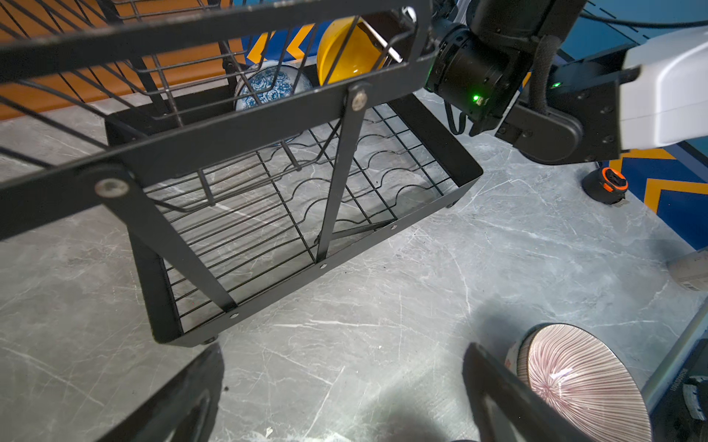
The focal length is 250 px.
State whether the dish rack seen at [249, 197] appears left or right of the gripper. Left!
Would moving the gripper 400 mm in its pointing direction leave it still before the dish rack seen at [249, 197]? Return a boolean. false
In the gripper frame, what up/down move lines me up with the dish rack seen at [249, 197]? Down by 49 mm
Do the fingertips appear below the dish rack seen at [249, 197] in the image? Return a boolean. True
